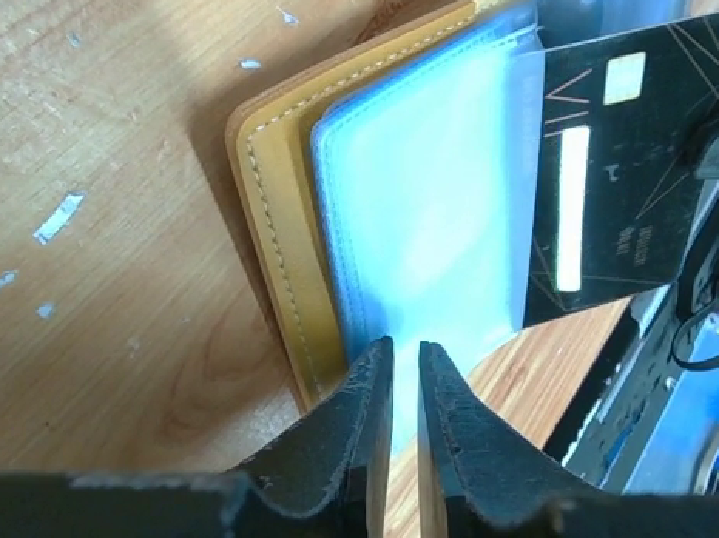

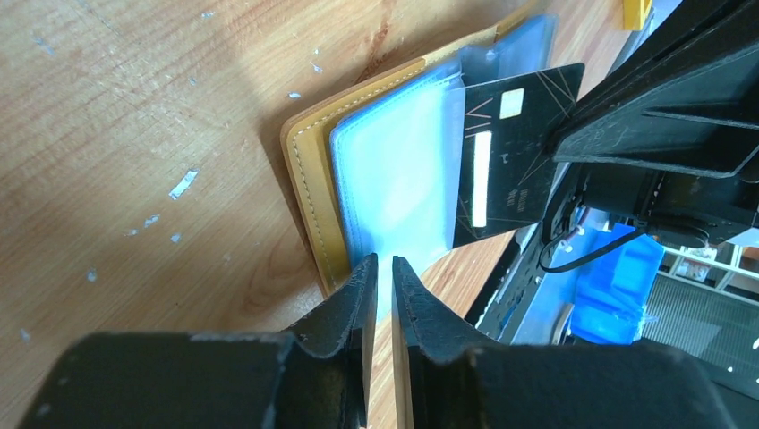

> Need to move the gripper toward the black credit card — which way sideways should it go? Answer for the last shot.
right
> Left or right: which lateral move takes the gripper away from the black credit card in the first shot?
left
